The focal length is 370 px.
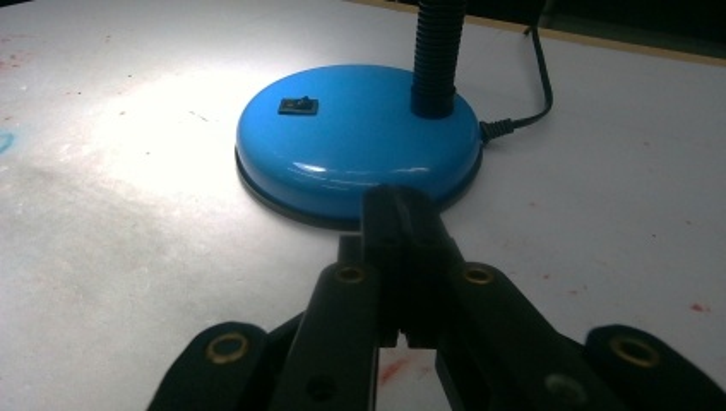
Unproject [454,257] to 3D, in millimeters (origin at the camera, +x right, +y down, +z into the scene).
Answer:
(19, 11, 77)

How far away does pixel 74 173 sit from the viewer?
0.674 feet

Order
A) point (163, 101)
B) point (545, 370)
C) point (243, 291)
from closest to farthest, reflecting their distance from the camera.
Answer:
point (545, 370), point (243, 291), point (163, 101)

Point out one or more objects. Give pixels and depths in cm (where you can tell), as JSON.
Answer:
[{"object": "thin black cord", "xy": [545, 79]}, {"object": "small black switch", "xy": [298, 107], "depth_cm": 20.8}]

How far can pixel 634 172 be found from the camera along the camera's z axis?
211 mm

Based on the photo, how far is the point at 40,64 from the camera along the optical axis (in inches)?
12.21

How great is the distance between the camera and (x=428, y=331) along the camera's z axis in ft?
0.26

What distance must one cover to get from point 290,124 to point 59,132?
16.0cm

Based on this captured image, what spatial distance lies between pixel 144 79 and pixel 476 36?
1.006ft

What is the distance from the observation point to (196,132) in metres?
0.24

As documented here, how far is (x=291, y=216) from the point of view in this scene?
18.1 cm

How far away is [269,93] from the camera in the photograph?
223mm

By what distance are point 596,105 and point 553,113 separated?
3.9 cm

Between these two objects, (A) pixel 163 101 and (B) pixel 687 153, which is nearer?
(B) pixel 687 153

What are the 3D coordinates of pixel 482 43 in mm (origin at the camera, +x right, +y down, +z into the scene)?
(116, -156, 359)

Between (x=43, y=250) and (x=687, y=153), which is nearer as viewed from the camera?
(x=43, y=250)

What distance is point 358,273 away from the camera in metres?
0.07
